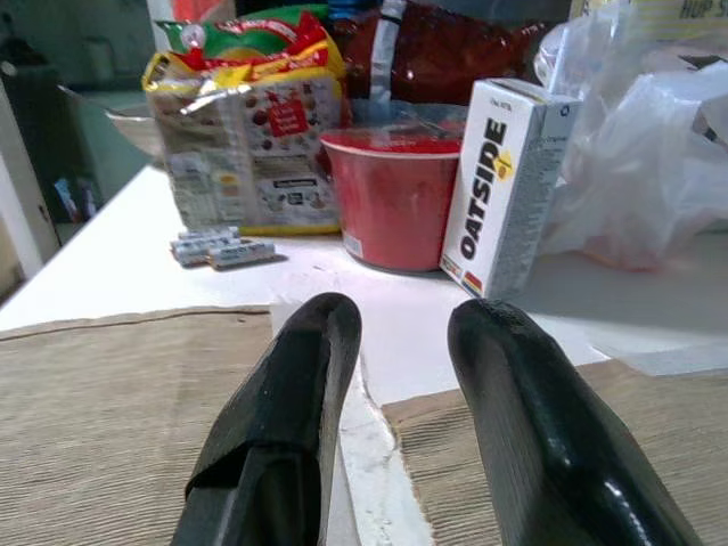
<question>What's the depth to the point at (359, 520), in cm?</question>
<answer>Roughly 14.9 cm.</answer>
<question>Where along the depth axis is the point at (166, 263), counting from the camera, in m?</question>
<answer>Around 0.324 m.</answer>
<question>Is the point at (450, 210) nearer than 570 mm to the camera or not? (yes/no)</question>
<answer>Yes.</answer>
